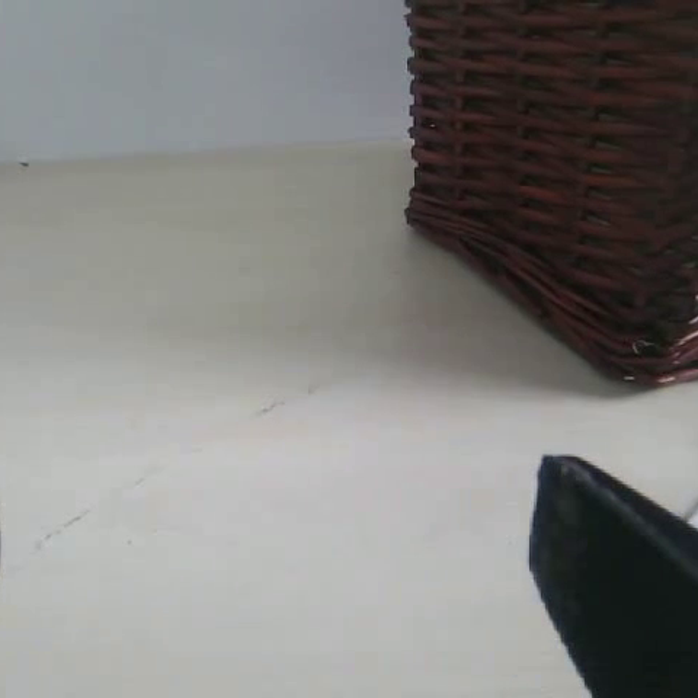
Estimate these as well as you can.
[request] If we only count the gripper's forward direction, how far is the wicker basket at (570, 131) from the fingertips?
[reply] 298 millimeters.
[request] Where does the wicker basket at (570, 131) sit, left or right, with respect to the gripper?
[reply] Right.
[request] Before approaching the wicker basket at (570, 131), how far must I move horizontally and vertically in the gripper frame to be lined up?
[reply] Right by 166 millimeters, up by 29 millimeters.
